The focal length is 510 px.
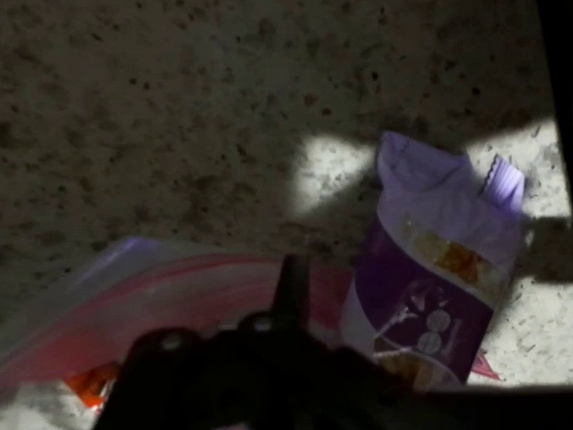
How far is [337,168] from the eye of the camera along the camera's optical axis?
173mm

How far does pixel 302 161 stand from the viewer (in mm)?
172

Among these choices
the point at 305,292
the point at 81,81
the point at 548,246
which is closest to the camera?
the point at 305,292

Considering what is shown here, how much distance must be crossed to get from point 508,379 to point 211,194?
0.556 ft

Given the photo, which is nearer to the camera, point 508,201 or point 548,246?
point 508,201

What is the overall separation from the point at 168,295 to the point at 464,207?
0.120 metres

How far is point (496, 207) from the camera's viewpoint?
15.7 cm

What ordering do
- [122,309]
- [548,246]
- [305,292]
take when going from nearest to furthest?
[305,292] < [548,246] < [122,309]

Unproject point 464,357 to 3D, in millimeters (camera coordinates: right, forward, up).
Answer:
(57, 157, -45)

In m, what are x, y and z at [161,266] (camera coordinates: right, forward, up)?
(-0.046, 0.199, -0.019)

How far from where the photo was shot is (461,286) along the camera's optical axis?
149 mm

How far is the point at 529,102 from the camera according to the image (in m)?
0.157

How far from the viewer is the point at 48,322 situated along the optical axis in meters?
0.218

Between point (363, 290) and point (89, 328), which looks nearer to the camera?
point (363, 290)

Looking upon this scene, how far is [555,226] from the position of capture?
7.23 inches

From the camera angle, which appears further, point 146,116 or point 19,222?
point 19,222

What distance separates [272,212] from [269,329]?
74 mm

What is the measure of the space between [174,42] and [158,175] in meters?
0.046

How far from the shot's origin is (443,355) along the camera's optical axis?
6.14 inches

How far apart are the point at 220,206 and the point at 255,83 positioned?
0.155 feet

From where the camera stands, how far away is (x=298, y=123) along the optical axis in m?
0.164

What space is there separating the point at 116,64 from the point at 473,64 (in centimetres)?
10.6

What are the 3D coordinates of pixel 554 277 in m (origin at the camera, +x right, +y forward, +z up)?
(0.110, 0.198, -0.026)
